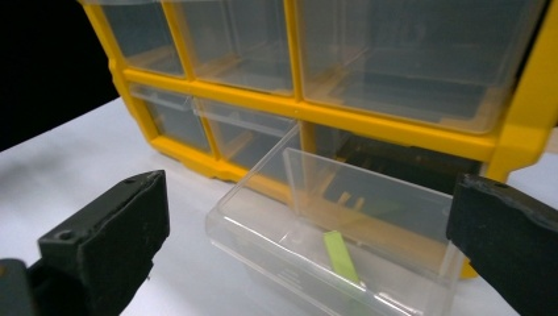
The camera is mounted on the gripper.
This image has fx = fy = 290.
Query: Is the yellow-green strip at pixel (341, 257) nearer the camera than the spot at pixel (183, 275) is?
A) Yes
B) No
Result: A) Yes
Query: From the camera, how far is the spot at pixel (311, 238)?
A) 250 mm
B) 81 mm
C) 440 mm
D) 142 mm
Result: A) 250 mm
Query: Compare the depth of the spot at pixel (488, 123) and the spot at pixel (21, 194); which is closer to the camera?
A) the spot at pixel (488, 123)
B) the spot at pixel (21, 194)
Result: A) the spot at pixel (488, 123)
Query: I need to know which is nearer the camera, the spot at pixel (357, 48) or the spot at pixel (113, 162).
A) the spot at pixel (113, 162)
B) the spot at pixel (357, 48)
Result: B) the spot at pixel (357, 48)
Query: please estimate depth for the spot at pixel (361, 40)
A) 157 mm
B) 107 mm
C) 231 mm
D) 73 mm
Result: A) 157 mm
